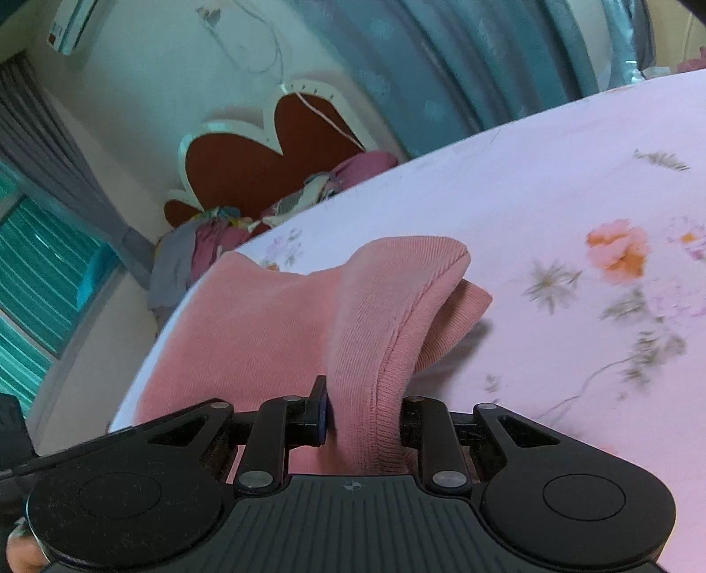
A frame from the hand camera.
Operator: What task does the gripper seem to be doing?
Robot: It seems to be picking up or folding a piece of clothing on a bed.
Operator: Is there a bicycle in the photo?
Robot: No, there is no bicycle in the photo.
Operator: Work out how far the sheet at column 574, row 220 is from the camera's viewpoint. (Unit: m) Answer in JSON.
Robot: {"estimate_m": 0.22}
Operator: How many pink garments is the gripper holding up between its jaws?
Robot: It is holding one pink garment.
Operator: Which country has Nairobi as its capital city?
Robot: Kenya
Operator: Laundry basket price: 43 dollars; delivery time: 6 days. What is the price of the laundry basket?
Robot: The laundry basket costs 43 dollars.
